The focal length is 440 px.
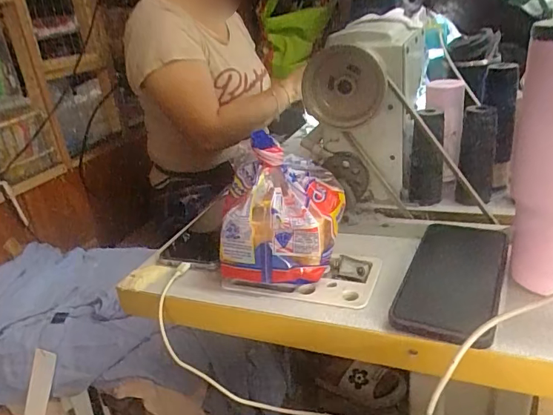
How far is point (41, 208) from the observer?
38.40 inches

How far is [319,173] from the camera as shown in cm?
47.8

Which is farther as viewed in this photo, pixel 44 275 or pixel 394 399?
pixel 394 399

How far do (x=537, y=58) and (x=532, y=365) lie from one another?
22.3 cm

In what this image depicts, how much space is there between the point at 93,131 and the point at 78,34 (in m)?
0.228

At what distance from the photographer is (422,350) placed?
35.7 cm

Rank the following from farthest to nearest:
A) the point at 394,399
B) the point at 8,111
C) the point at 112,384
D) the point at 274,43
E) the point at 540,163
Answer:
the point at 274,43
the point at 394,399
the point at 8,111
the point at 112,384
the point at 540,163

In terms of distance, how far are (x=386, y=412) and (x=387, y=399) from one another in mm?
30

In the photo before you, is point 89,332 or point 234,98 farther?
point 234,98

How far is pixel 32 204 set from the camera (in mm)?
958

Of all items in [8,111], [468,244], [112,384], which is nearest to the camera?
[468,244]

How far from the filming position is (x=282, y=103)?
936mm

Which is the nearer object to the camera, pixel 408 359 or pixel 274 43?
pixel 408 359

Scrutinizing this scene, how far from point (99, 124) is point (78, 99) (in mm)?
89

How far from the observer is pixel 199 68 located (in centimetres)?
79.4

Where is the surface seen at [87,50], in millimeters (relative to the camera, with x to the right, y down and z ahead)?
(-452, -376, 1058)

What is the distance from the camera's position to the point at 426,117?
0.514 m

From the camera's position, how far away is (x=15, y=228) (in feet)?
3.075

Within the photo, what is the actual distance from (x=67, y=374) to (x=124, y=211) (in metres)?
0.462

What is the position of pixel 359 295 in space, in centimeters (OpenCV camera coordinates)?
(7.7, 8.1, 40.8)

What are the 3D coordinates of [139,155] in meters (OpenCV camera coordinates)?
(-0.349, -0.133, 1.126)

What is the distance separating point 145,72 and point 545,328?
745mm

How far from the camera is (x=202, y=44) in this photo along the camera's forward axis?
82.9 centimetres
